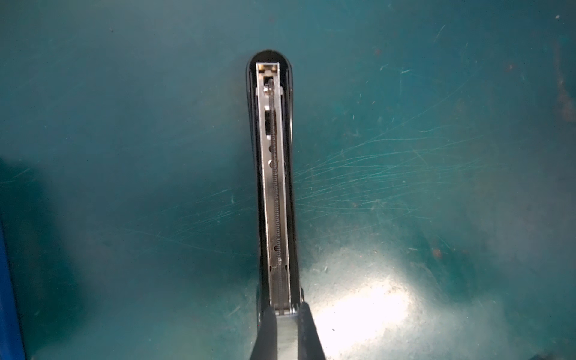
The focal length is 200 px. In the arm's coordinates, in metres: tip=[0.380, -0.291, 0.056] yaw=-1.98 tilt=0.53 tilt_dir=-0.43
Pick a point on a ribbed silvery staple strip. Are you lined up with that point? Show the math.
Ribbed silvery staple strip: at (286, 334)
Where the gripper would land: (283, 292)
Gap right in the picture ~ 0.002 m
Gap up in the picture ~ -0.024 m
Picture right, in the arm's axes = (cos(yaw), sin(yaw)) = (cos(-1.98), sin(-1.98)) = (-0.398, -0.917)
Picture up, in the arm's axes = (-sin(yaw), cos(yaw)) = (0.917, -0.398)
Move = gap right * picture right + gap up * picture up = 0.002 * (-0.398, -0.917) + (-0.024) * (0.917, -0.398) = (-0.023, 0.008) m
Goal = tip + move = (0.380, -0.291) + (-0.023, 0.008) = (0.357, -0.283) m
Length of the move = sqrt((-0.023)**2 + 0.008**2) = 0.024 m
Lined up (within 0.02 m)? 0.024 >= 0.02, so no
